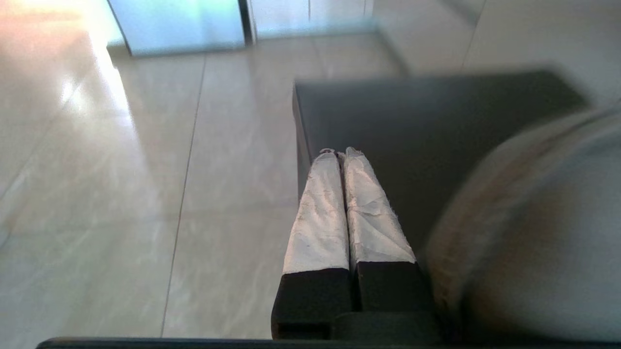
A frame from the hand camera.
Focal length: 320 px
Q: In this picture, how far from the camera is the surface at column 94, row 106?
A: 1.473 metres.
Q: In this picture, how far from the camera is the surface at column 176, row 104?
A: 1.494 metres.
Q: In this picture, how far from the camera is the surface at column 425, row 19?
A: 1.239 metres.
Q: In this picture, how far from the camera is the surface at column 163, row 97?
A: 1.539 metres.
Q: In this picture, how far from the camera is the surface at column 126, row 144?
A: 1.291 metres.
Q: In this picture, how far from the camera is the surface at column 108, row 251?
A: 0.943 metres.
